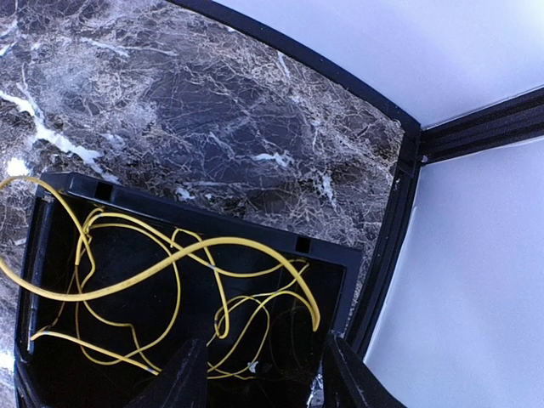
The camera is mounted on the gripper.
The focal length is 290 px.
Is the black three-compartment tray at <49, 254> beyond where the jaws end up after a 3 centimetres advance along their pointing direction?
yes

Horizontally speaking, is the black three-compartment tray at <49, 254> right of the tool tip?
no

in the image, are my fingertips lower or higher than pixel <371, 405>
higher

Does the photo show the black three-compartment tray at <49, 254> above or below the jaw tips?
above

